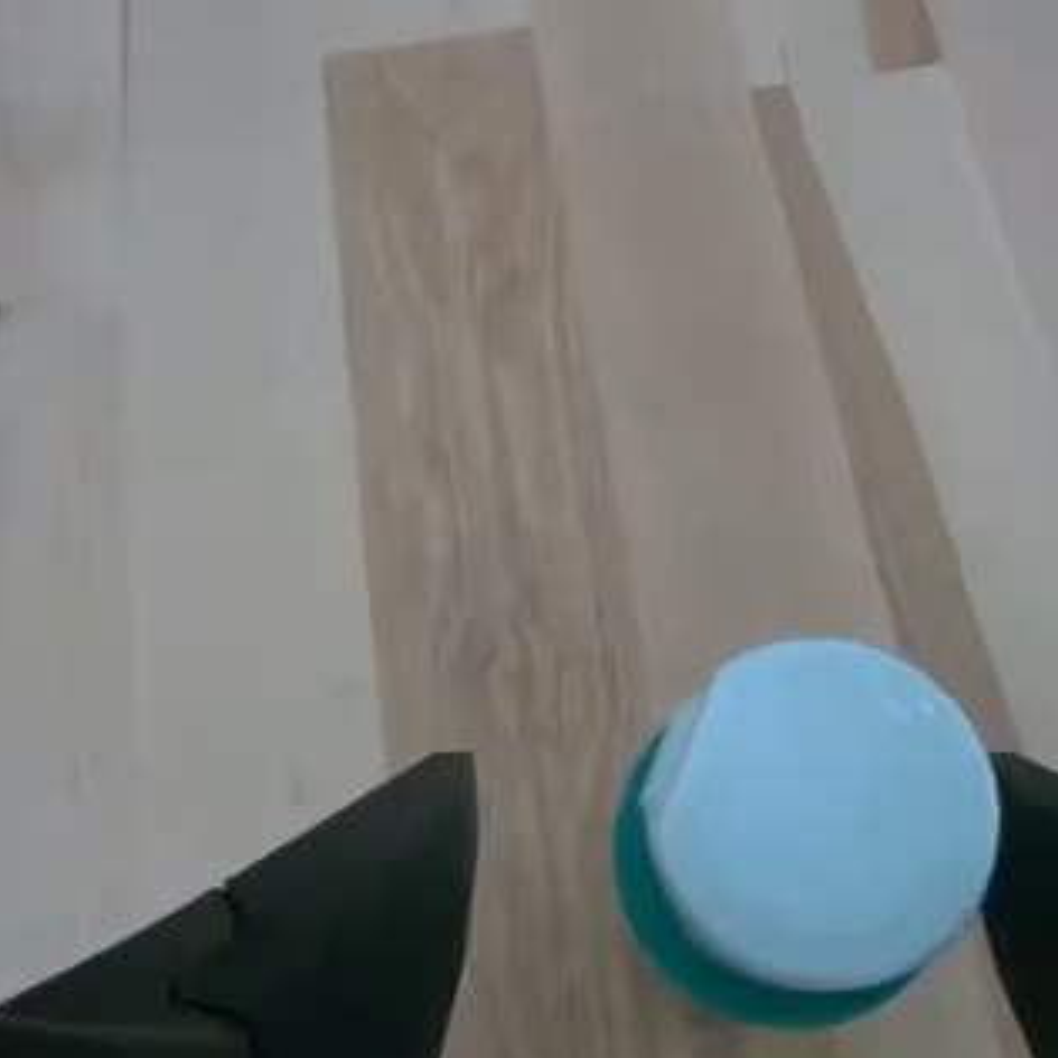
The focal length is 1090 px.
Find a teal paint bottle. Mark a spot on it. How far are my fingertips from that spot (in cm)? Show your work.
Where the fingertips would meet: pixel (745, 806), depth ~ 11.0 cm
Teal paint bottle: pixel (804, 838), depth ~ 8.2 cm
Forward = object depth - fingertip depth = 8.2 - 11.0 = -2.8 cm
Right of the fingertips ~ 0.2 cm
Down from the fingertips ~ -0.2 cm
Distance = sqrt(forward**2 + right**2 + down**2) = sqrt((-2.8)**2 + 0.2**2 + (-0.2)**2) = 2.8 cm
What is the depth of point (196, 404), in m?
0.208
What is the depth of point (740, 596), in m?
0.195
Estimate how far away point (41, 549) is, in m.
0.198
